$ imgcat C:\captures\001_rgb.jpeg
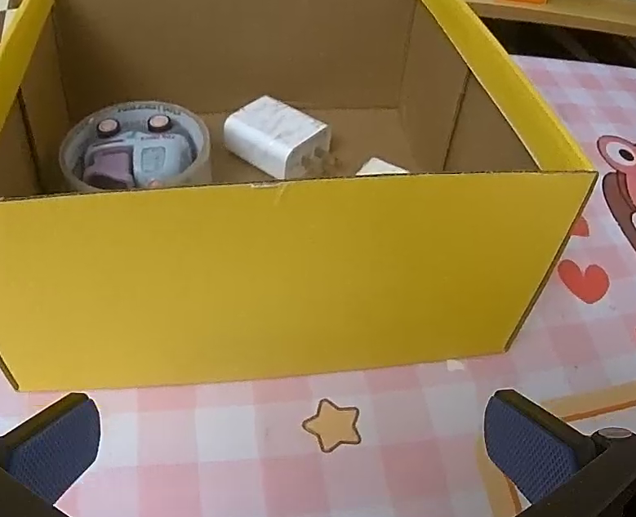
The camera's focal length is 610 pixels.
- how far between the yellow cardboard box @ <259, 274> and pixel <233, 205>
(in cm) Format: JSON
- {"answer_cm": 3.6}
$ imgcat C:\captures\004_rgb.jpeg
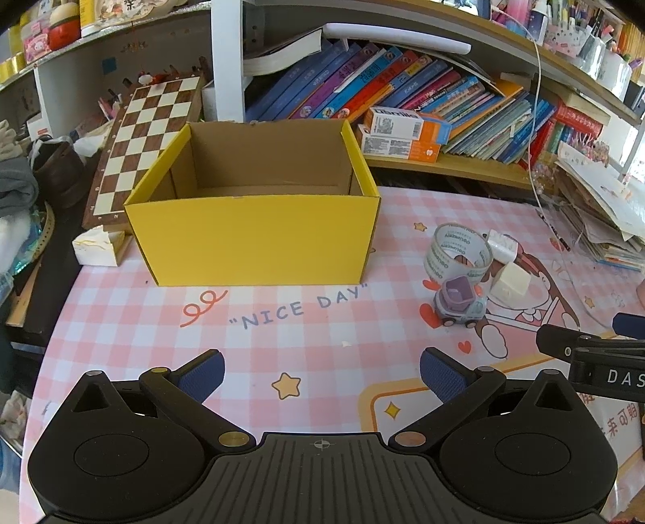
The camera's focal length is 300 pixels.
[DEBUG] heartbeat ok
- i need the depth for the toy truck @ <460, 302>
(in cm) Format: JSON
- {"answer_cm": 28.6}
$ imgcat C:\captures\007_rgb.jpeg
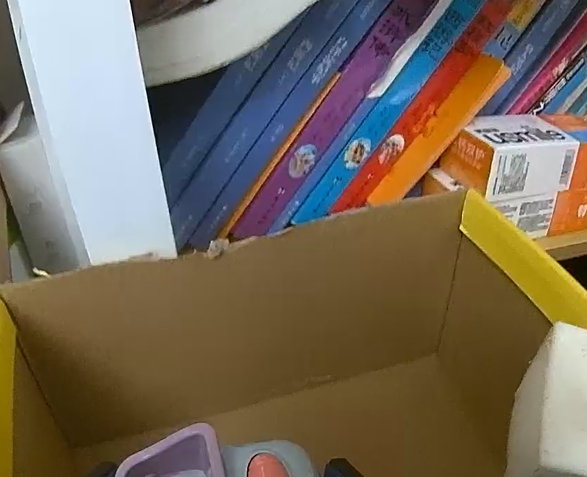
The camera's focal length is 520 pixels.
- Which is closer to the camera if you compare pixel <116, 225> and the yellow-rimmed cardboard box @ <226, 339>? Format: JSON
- {"answer": "pixel <116, 225>"}
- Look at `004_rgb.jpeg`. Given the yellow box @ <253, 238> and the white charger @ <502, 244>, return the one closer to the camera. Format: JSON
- {"answer": "yellow box"}
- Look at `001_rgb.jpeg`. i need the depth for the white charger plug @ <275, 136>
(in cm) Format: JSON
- {"answer_cm": 34.5}
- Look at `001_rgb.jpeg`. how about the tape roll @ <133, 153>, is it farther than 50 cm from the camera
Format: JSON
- {"answer": false}
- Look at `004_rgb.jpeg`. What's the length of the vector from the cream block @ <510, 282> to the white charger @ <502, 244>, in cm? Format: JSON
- {"answer_cm": 7.8}
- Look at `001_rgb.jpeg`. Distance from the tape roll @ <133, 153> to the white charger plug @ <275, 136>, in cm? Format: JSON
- {"answer_cm": 8.2}
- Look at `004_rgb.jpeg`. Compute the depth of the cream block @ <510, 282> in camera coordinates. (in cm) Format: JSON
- {"answer_cm": 32.4}
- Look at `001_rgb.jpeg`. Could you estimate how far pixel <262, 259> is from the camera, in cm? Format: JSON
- {"answer_cm": 21.1}
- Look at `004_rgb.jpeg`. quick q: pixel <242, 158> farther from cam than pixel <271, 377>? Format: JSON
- {"answer": true}
